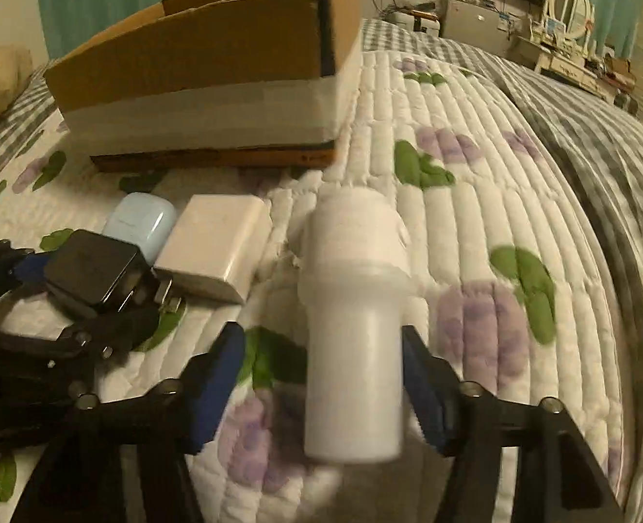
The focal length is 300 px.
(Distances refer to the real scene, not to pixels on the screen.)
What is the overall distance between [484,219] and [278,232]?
0.357 ft

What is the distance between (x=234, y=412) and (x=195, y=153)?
15.6 centimetres

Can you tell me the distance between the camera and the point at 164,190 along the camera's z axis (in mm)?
187

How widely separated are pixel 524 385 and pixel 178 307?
0.16 m

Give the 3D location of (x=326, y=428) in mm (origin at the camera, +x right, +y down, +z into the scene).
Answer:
(2, 51, 82)

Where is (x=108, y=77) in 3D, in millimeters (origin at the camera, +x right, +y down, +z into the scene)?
(-126, -107, 118)

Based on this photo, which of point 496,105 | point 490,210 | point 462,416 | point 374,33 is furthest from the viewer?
point 374,33

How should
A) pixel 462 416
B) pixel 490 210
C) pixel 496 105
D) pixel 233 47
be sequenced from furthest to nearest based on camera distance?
pixel 496 105
pixel 490 210
pixel 233 47
pixel 462 416

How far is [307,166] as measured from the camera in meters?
0.18

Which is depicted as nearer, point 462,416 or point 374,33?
point 462,416

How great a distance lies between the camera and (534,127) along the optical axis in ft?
0.61

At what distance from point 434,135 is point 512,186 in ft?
0.21

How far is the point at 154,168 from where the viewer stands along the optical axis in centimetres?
19.5

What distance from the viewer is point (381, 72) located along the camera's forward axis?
0.25 meters

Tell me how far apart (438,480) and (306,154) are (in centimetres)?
17.6

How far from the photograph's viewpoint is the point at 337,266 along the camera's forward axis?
95mm

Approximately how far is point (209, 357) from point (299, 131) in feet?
0.41

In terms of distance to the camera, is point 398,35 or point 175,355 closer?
point 175,355

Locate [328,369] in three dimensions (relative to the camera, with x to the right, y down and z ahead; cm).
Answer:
(0.2, 3.3, 8.9)

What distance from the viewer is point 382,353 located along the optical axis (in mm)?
90

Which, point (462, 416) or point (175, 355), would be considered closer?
point (462, 416)

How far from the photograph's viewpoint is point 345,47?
0.14 meters

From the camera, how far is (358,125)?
0.20 m
